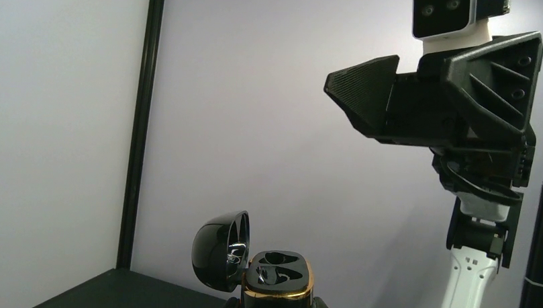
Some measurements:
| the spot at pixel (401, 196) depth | 67.5 centimeters |
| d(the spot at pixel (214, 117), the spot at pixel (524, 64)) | 70.8 centimeters |
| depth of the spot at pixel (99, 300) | 68.3 centimeters |
